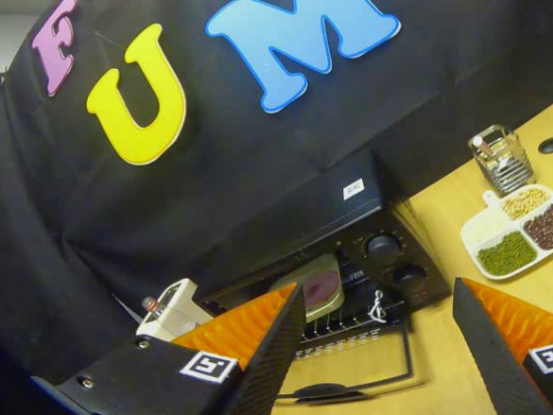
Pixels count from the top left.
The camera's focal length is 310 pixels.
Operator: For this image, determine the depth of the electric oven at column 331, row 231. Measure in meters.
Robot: 0.324
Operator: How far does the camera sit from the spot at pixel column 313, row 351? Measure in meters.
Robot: 0.399
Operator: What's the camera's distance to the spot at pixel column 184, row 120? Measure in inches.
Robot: 23.7
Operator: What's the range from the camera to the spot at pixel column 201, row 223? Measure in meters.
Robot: 0.744
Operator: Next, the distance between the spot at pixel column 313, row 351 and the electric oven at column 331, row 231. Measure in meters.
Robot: 0.225
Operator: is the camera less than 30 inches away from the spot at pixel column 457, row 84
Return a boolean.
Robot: True
